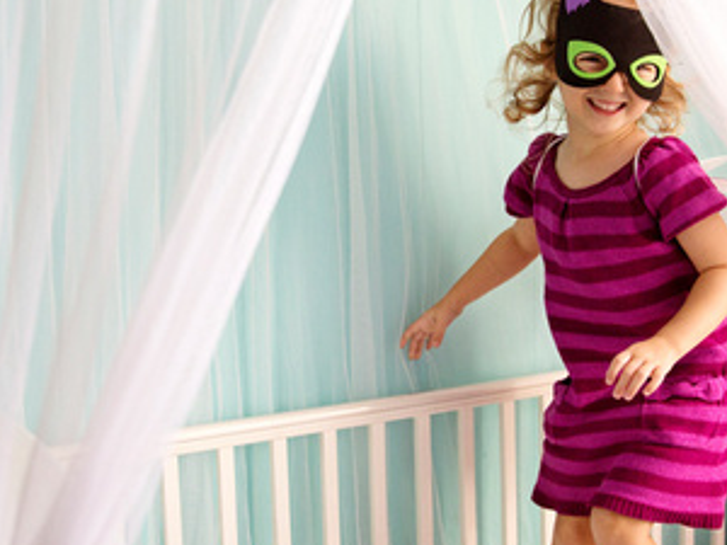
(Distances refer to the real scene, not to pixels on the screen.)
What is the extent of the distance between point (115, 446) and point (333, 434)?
0.87m

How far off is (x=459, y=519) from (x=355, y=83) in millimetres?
797

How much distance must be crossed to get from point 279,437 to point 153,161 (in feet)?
2.41

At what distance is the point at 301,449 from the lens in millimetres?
1628

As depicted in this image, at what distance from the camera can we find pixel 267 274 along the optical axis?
1.45 meters

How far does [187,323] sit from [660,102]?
93 centimetres

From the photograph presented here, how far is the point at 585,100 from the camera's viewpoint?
1.37m

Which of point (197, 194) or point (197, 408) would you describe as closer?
point (197, 194)

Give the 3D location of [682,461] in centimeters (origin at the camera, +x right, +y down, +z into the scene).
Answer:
(45, 27, 139)

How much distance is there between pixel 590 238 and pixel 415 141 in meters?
0.33

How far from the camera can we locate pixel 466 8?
153 cm

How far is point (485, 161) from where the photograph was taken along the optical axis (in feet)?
5.42

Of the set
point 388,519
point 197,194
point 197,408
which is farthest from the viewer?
point 388,519

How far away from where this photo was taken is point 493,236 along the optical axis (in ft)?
5.69

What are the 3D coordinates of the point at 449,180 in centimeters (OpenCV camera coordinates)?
(14, -15, 163)

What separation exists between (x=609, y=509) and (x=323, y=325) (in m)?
0.51

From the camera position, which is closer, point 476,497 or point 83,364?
point 83,364

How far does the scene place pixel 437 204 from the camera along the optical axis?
1639 mm

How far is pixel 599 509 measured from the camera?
141 centimetres

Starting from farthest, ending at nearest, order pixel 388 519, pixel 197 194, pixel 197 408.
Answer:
1. pixel 388 519
2. pixel 197 408
3. pixel 197 194

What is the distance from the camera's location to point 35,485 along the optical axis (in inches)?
32.4

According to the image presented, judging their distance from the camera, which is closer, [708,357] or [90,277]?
[90,277]

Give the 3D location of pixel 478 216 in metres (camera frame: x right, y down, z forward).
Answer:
(0.20, -0.10, 1.70)
